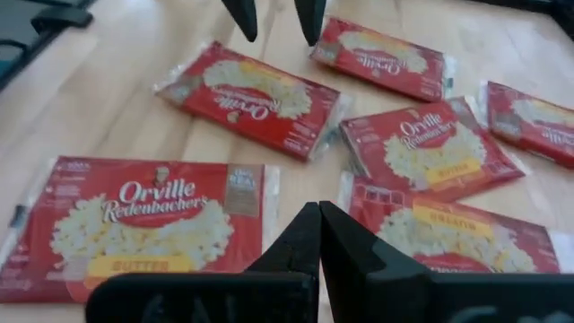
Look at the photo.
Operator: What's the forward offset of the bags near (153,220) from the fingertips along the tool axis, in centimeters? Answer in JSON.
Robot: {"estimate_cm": 8.3}
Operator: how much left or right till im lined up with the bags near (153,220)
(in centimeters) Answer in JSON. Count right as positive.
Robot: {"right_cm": -10.7}
